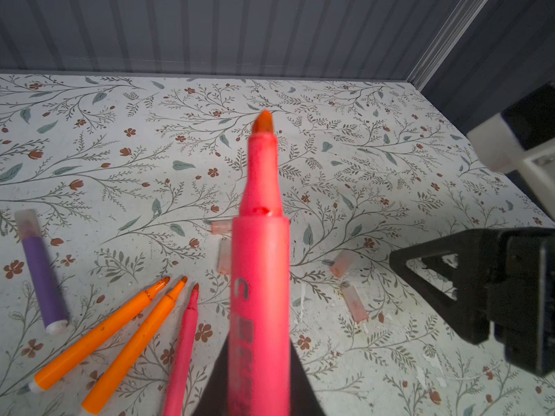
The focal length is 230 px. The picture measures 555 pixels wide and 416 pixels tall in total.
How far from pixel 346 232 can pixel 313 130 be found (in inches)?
8.17

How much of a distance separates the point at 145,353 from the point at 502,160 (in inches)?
12.11

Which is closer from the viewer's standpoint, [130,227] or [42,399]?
[42,399]

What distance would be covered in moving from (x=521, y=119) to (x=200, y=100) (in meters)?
0.42

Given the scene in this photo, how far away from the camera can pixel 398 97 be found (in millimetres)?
618

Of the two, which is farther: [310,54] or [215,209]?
[310,54]

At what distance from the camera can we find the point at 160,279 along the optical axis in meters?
0.24

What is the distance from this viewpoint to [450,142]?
1.823 feet

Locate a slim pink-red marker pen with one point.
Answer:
(259, 269)

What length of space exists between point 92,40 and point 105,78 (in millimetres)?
68

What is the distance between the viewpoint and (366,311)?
28.7 centimetres

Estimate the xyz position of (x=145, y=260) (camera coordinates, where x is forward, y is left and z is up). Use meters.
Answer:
(0.247, 0.147, -0.054)

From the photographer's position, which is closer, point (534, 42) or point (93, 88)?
point (93, 88)

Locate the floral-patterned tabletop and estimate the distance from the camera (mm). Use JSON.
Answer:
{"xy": [391, 151], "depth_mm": 482}

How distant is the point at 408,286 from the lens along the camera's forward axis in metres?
0.32

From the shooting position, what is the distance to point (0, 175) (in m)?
0.25

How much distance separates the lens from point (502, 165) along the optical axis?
164 mm

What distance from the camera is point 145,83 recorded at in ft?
1.34

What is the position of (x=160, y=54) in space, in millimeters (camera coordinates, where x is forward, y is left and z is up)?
(443, 234, 284)
